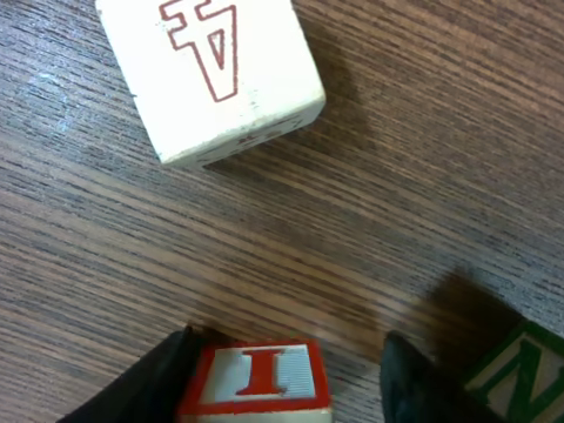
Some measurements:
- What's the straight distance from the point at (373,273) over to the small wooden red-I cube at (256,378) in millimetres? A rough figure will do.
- approximately 39 millimeters
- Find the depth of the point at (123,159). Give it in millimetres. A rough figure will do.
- approximately 94 millimeters
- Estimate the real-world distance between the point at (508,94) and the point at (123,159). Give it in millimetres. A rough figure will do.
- approximately 97 millimeters
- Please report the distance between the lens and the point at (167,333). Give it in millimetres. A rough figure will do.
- approximately 99 millimeters
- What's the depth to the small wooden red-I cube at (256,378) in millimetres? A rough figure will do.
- approximately 83 millimeters
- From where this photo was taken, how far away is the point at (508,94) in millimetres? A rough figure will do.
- approximately 94 millimeters
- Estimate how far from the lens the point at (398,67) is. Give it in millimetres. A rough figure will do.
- approximately 93 millimeters
